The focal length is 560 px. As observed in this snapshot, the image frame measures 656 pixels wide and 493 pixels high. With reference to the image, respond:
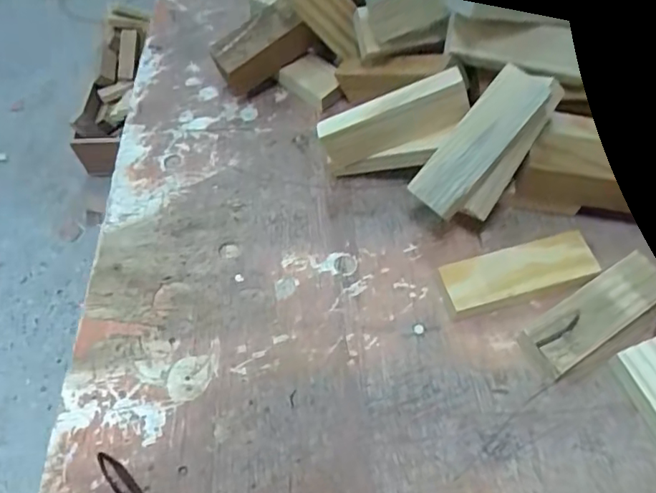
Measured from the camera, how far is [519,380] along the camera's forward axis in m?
0.429

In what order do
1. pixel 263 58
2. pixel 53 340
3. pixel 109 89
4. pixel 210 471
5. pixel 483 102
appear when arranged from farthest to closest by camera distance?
pixel 109 89 > pixel 53 340 > pixel 263 58 > pixel 483 102 > pixel 210 471

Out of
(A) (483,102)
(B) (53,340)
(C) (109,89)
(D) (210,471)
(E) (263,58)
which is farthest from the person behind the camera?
(C) (109,89)

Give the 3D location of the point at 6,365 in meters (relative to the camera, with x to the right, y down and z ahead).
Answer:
(-0.720, 0.265, 1.249)

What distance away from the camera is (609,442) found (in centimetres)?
40.4

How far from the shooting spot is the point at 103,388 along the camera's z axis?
17.01 inches

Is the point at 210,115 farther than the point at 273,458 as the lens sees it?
Yes

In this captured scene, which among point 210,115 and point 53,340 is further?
point 53,340

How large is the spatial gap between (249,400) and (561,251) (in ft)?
0.923

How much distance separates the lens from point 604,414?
415mm

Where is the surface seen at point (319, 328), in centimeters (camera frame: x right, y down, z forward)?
(-0.7, 6.7, 45.4)

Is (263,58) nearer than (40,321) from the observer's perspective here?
Yes

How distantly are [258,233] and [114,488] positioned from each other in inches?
9.01

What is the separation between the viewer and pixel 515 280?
45.4 cm

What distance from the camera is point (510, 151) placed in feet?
1.500

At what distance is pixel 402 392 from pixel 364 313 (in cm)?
7.1

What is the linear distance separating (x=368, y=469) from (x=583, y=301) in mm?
213

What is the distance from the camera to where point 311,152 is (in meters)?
0.554

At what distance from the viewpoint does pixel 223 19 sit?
2.223 ft

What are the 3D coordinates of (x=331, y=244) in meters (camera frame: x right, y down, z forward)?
(0.003, -0.002, 0.494)

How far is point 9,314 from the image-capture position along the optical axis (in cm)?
131.2

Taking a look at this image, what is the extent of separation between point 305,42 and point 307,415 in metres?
0.379

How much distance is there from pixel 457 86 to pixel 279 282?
22.0cm
